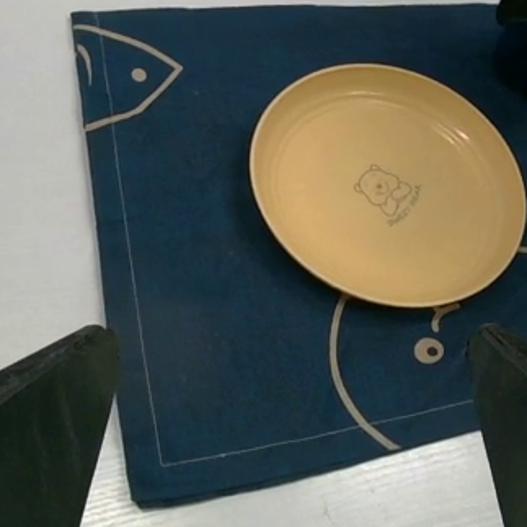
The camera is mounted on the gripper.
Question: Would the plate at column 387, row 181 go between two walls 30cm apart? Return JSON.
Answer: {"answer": true}

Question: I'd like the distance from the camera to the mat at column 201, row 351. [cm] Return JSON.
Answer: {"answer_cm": 38.4}

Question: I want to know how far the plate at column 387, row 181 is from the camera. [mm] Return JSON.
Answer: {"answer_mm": 467}

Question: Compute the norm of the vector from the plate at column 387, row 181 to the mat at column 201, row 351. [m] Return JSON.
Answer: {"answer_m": 0.185}

